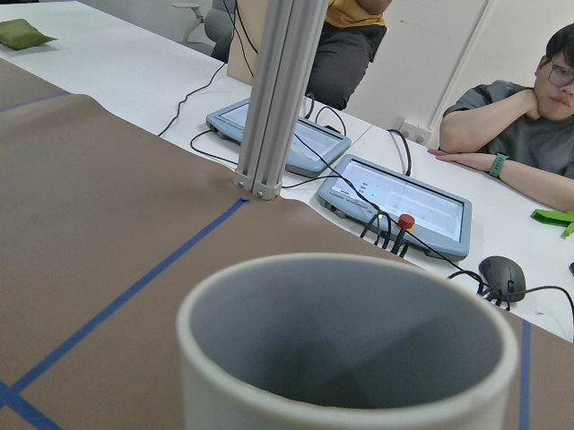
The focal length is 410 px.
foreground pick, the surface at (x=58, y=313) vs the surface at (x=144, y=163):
The surface at (x=58, y=313)
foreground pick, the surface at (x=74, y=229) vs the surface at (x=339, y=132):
The surface at (x=74, y=229)
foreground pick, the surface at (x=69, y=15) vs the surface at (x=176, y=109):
The surface at (x=176, y=109)
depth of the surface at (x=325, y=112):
1.197 metres
